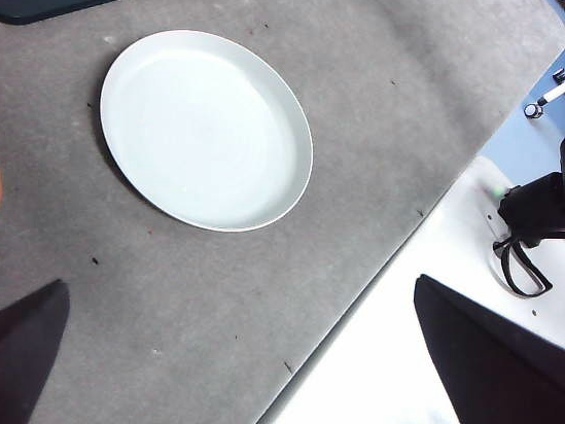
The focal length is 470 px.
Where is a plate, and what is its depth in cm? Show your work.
Position in the image: (207, 131)
Endpoints: (125, 49), (287, 211)
Size in pixels = √((287 − 125)² + (211 − 49)²) = 229 px
True size ≈ 18.8 cm
Distance from the camera = focal length × true size ÷ size in pixels = 470 × 18.8 ÷ 229 = 38.6 cm
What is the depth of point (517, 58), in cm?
70.9
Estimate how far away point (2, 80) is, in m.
0.34
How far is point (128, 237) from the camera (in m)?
0.33
